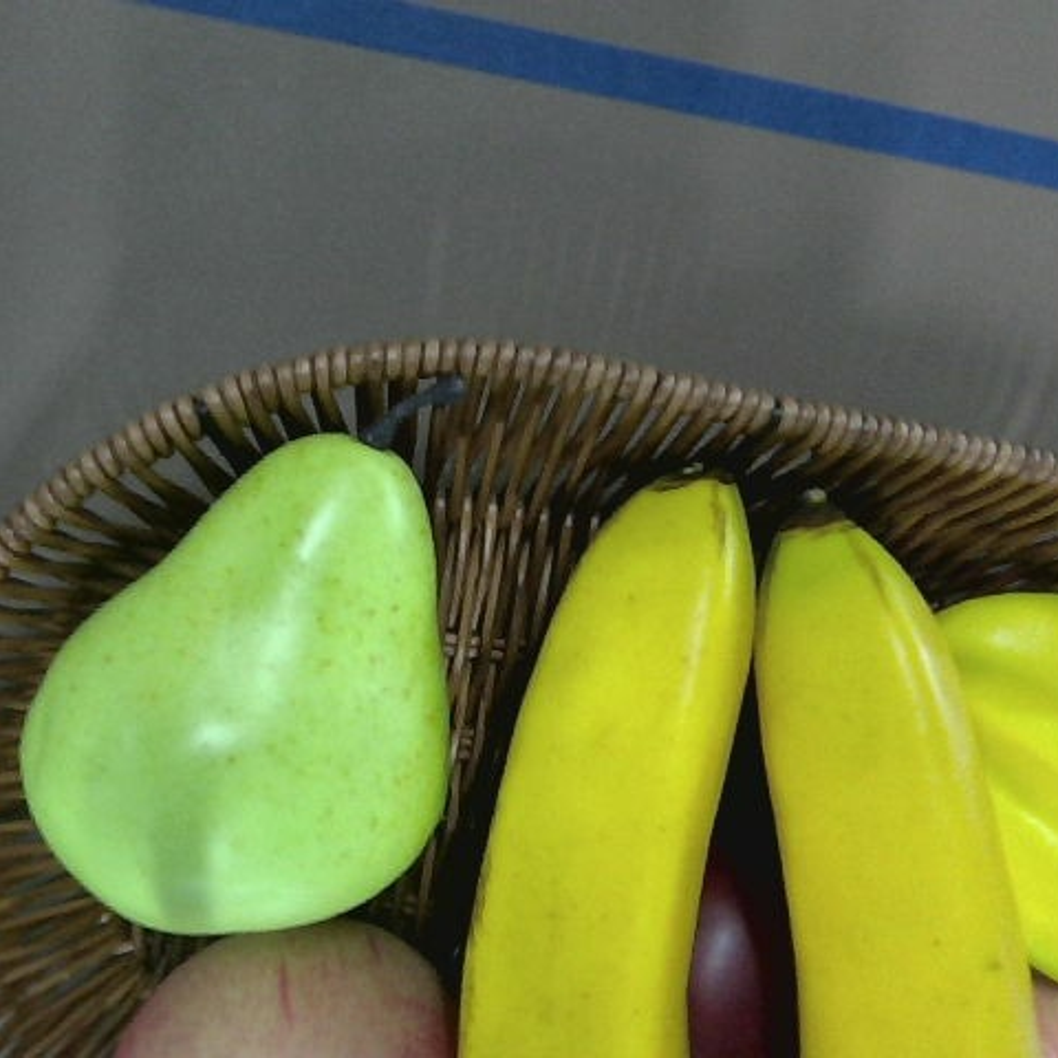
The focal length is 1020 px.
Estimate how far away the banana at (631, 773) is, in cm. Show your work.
Actual size ~ 3.4 cm
Opposite edges: (509, 754), (720, 788)
Size in pixels = sqrt((720 - 509)**2 + (788 - 754)**2) = 214 px
Depth = focal length * actual size / size in pixels = 1020 * 3.4 / 214 = 16.2 cm
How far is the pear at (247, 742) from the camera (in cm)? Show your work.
Actual size ~ 7.8 cm
Opposite edges: (89, 890), (435, 569)
Size in pixels = sqrt((435 - 89)**2 + (890 - 569)**2) = 472 px
Depth = focal length * actual size / size in pixels = 1020 * 7.8 / 472 = 16.9 cm
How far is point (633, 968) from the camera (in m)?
0.157
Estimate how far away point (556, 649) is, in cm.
17.4
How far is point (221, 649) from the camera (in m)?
0.162
